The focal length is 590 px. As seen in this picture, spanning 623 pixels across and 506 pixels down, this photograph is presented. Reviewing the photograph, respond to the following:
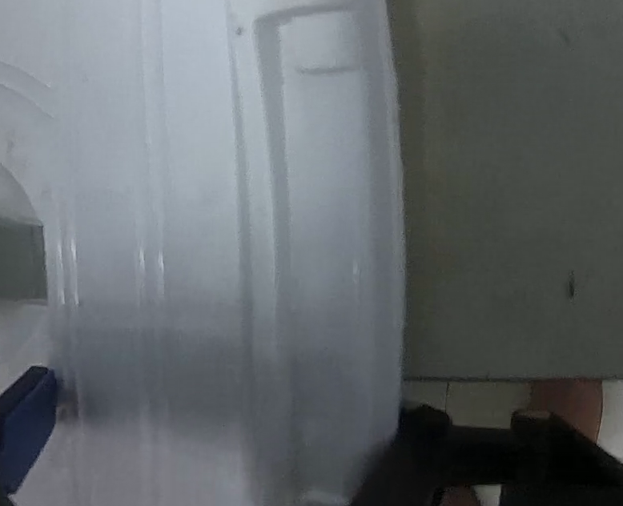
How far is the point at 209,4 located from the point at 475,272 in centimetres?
7.7

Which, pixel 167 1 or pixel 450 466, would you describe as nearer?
pixel 450 466

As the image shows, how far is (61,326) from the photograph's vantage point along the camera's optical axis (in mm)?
147

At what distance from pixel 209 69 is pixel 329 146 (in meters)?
0.04

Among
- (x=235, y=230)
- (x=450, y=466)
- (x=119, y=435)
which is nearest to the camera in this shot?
(x=450, y=466)

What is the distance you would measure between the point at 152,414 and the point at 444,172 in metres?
0.08

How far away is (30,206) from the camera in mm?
153

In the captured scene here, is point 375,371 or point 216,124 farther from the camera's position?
point 216,124

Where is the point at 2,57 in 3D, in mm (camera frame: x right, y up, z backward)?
(-94, 62, -160)

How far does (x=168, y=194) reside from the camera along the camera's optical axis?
0.12m

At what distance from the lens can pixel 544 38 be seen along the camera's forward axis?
10.4cm

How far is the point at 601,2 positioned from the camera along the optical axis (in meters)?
0.10

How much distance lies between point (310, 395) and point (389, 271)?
0.080ft

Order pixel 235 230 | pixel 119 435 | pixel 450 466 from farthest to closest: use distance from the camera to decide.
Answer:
pixel 119 435, pixel 235 230, pixel 450 466

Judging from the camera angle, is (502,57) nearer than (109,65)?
Yes

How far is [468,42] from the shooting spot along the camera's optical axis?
11.3 centimetres

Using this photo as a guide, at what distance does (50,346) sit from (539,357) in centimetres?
12.2

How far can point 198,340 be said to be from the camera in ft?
0.40

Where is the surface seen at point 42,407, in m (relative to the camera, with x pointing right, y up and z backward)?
(-0.060, -0.037, -0.124)

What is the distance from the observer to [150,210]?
128 mm

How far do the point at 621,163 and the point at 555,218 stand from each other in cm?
1.6

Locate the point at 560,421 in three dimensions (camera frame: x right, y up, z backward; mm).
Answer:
(44, -29, -95)

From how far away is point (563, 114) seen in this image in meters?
0.10
